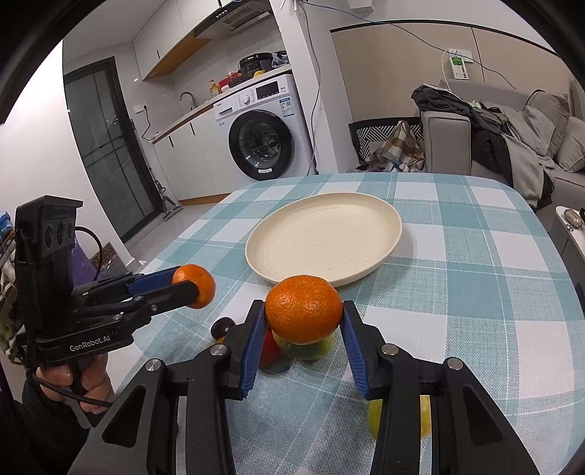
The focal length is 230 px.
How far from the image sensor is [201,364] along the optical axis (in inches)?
2.59

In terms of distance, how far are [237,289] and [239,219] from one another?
0.648 ft

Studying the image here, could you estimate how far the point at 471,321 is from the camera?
0.143m

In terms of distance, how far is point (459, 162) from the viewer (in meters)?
0.688

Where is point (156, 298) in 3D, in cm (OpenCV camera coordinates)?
(-10.3, 3.3, 13.1)

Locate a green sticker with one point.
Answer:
[459, 62]

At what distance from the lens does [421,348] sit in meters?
0.143

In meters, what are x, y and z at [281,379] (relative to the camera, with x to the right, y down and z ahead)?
(-0.016, 0.100, 0.154)

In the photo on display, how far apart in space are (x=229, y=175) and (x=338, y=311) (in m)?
1.936

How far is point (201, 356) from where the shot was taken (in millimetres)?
70

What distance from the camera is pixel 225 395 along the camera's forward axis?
0.063 metres

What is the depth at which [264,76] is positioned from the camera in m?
1.308

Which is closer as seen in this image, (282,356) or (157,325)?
(282,356)

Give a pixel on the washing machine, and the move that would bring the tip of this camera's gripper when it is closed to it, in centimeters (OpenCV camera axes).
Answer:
(261,139), offset (-31.9, -91.2, 143.1)

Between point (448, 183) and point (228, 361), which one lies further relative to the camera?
point (448, 183)

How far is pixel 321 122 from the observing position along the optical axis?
161.4cm

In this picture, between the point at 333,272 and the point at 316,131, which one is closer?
the point at 333,272

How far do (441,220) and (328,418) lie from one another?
0.271 m

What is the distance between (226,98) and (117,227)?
173.0 centimetres
